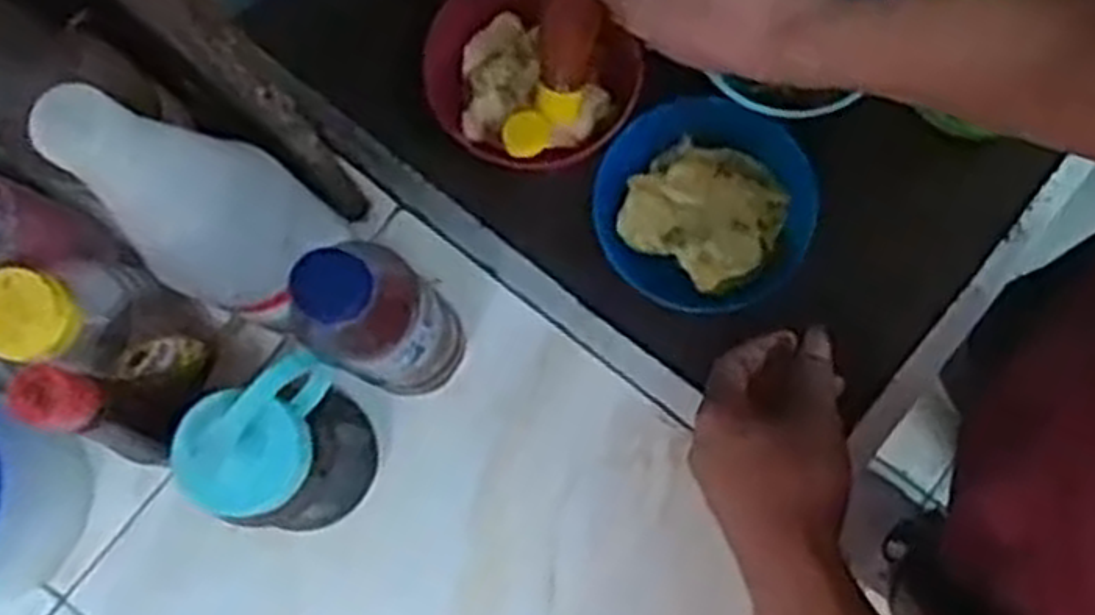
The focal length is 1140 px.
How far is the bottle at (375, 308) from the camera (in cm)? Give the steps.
Edge pixels: (289, 322), (461, 322)
Physical size ≈ 8.4 cm
Size in the image = 461 - 289 = 172 px
Depth = focal length · physical size / size in the image = 1140 · 8.4 / 172 = 55.7 cm
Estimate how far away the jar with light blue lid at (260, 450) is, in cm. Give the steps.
Edge pixels: (170, 444), (379, 444)
Physical size ≈ 10.3 cm
Size in the image = 379 - 170 = 209 px
Depth = focal length · physical size / size in the image = 1140 · 10.3 / 209 = 56.2 cm
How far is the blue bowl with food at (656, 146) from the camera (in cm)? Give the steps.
Edge pixels: (590, 205), (821, 205)
Physical size ≈ 12.8 cm
Size in the image = 821 - 590 = 231 px
Depth = focal length · physical size / size in the image = 1140 · 12.8 / 231 = 63.2 cm
